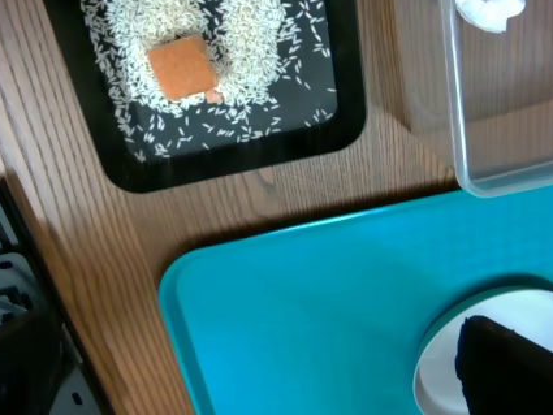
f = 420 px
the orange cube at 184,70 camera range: 28.2cm
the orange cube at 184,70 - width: 3.6cm
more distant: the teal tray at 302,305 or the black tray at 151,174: The teal tray
